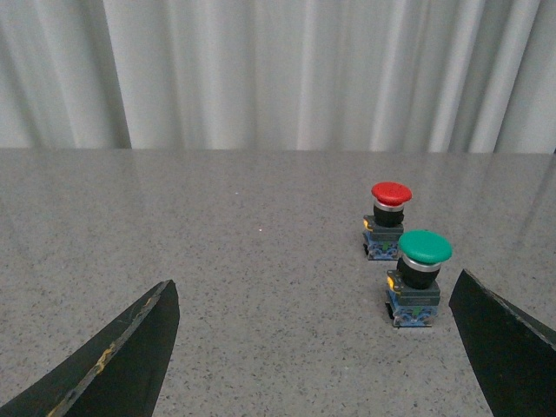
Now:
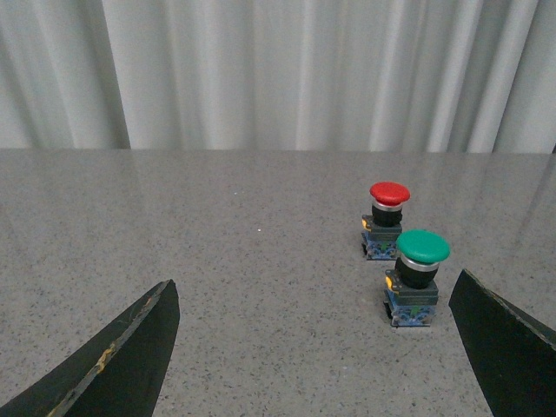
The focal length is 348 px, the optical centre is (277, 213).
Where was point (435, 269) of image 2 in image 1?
[437, 270]
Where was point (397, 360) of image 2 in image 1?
[399, 361]
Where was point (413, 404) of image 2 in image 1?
[414, 405]
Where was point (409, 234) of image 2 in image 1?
[411, 235]
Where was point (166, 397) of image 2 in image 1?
[167, 397]
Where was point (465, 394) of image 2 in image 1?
[467, 395]
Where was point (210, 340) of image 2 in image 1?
[211, 340]
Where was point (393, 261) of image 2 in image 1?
[394, 262]
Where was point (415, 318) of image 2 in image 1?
[417, 318]
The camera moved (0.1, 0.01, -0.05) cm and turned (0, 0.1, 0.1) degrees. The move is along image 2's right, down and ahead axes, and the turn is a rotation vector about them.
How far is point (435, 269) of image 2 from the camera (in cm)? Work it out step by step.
Same point in image 1: (437, 270)
Lens distortion: small
Without the rotation = (437, 270) rotated by (0, -0.1, -0.1) degrees = (436, 270)
Parallax in x = 436 - 435 = 1 px, too small to triangulate
Depth by eye ≈ 26.1 cm
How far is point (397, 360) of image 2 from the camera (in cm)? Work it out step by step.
Same point in image 1: (399, 361)
Lens distortion: small
Without the rotation = (399, 361) rotated by (0, -0.1, -0.1) degrees = (399, 361)
Parallax in x = 399 - 397 = 2 px, too small to triangulate
Depth by eye ≈ 26.0 cm
